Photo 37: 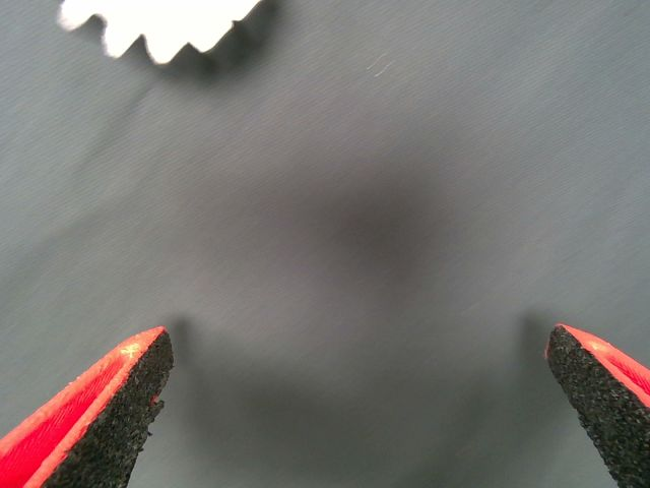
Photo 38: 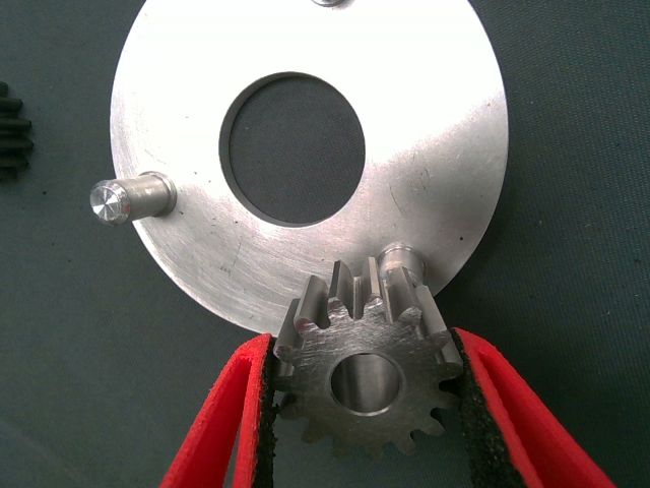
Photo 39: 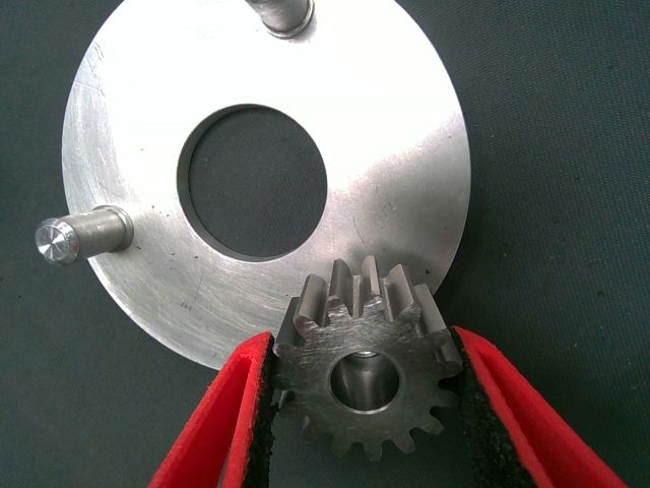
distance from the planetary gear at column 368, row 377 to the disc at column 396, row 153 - 0.066 metres
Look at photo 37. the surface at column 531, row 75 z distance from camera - 0.099 metres
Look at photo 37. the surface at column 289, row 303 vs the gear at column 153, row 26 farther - the surface at column 289, row 303
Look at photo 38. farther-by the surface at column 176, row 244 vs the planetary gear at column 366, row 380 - 0.061 metres
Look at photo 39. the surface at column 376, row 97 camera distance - 0.115 metres
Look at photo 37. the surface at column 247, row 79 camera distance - 0.094 metres
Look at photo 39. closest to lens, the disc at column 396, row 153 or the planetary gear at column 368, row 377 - the planetary gear
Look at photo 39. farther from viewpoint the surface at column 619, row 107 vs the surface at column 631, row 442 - the surface at column 631, row 442
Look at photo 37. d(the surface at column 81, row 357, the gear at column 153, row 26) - 0.090 metres
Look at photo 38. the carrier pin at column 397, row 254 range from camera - 0.127 metres
